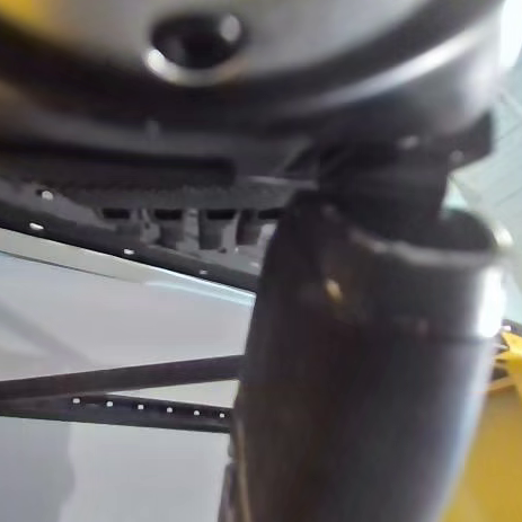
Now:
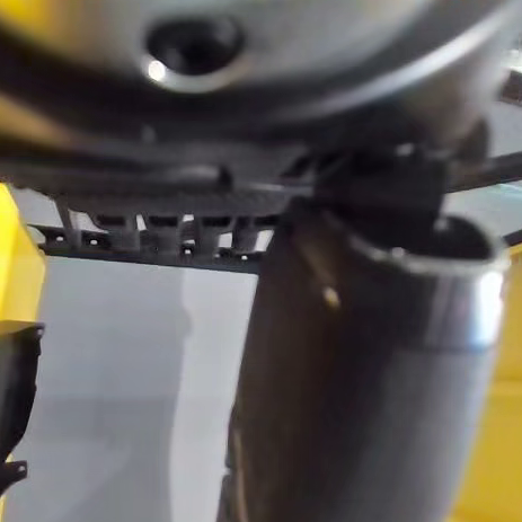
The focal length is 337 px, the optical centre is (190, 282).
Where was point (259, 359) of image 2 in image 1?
on the gripper
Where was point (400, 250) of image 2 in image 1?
on the gripper
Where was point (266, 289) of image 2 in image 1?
on the gripper
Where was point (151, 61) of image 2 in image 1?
moved
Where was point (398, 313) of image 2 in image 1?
on the gripper
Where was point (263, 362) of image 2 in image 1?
on the gripper
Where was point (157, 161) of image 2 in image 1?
on the gripper
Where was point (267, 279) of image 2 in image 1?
on the gripper
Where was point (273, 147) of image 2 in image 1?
on the gripper
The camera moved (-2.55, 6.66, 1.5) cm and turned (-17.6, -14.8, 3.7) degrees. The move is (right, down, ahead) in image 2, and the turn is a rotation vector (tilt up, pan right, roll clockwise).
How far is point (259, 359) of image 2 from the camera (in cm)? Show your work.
Match in image 1: it moves with the camera, so can't triangulate
Depth ≈ 6.4 cm
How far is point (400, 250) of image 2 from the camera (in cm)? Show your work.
Match in image 1: it moves with the camera, so can't triangulate
Depth ≈ 4.6 cm
